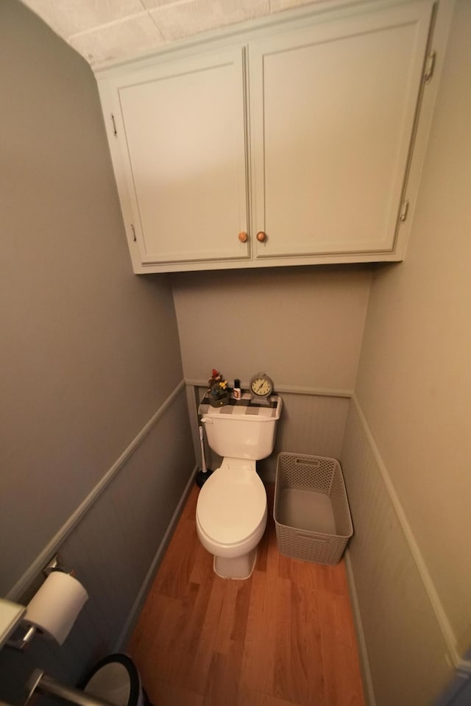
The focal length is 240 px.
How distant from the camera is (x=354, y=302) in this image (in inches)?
49.3

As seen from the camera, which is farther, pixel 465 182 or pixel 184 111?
pixel 184 111

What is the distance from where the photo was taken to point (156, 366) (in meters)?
1.32

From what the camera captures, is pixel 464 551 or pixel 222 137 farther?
pixel 222 137

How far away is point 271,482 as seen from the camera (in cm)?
177

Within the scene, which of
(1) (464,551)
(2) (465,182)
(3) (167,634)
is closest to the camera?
(1) (464,551)

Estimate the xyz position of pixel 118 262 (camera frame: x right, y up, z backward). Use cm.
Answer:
(-50, 39, -103)

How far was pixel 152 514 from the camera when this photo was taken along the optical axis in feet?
4.32

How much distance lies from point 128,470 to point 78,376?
0.52 metres

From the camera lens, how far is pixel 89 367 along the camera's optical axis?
2.92 feet

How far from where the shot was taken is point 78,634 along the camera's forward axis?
0.86m

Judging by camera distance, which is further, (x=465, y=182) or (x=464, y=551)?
(x=465, y=182)

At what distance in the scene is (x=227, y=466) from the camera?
1435mm

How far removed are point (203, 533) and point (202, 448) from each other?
483 millimetres

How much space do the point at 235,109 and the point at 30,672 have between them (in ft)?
6.24

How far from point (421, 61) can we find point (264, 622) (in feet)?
7.26

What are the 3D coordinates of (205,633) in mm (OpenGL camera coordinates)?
(-138, -1300, -1111)

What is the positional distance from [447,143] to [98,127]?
1.17 m

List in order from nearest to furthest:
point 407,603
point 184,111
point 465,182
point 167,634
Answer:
1. point 465,182
2. point 407,603
3. point 184,111
4. point 167,634

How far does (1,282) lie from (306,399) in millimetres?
1459

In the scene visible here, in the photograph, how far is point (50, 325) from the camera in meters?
0.74

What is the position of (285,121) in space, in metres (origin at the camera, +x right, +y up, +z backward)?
(0.18, 0.80, -0.83)

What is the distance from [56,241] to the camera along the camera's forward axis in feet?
2.50
